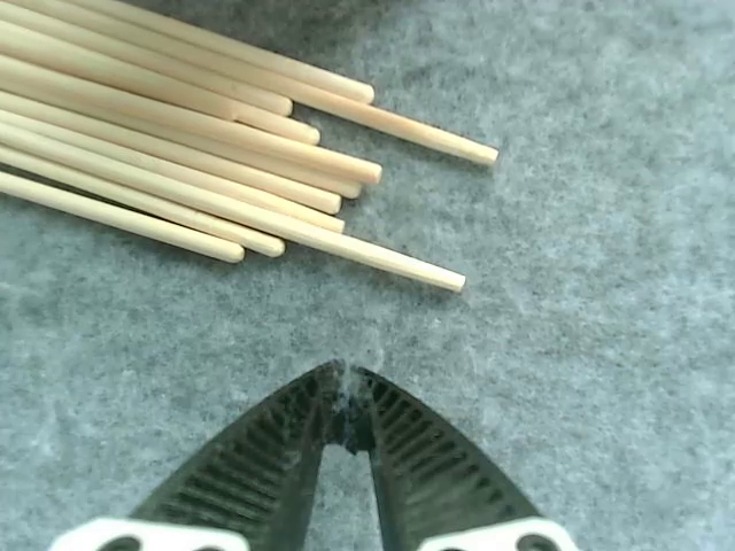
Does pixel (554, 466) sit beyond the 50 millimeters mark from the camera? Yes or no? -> yes
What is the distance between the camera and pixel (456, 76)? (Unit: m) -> around 0.150 meters
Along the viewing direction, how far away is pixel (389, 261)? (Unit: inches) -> around 5.4 inches
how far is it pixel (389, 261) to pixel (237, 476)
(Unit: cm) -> around 6.8 centimeters
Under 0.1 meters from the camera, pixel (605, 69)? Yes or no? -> no
